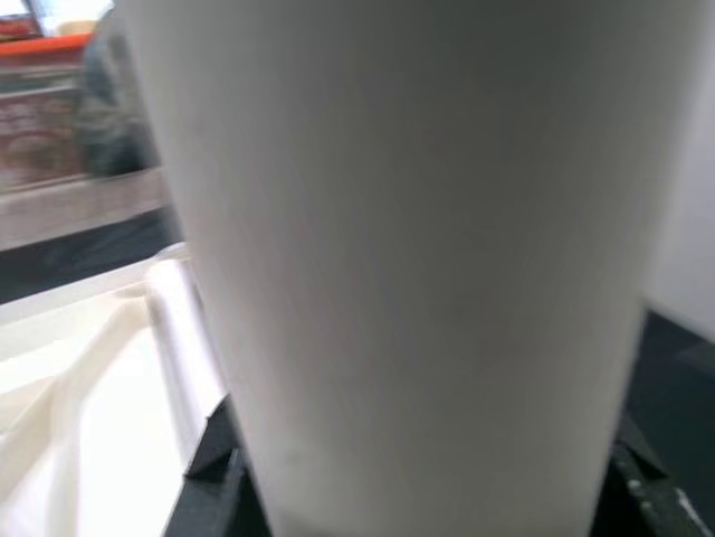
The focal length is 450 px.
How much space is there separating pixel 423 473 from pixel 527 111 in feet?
0.15

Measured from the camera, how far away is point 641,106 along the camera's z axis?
45 millimetres

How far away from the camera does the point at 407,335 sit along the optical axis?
0.161 feet

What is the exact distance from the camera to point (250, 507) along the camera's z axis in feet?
0.21

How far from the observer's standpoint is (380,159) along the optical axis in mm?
44

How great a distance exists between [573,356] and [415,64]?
0.04m

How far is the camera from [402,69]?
0.04m

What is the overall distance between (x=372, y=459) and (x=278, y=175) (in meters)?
0.04

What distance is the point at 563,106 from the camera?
0.141ft

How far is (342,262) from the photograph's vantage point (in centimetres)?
4.8

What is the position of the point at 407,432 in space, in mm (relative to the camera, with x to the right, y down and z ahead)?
(6, 20, 55)

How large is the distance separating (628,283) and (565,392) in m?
0.01

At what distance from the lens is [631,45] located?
0.140 feet

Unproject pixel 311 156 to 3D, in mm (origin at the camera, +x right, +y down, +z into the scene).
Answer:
(-5, -11, 45)

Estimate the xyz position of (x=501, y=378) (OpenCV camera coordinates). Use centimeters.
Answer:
(1.6, 1.3, 5.1)

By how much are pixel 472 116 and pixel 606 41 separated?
0.01m

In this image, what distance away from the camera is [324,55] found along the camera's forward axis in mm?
42
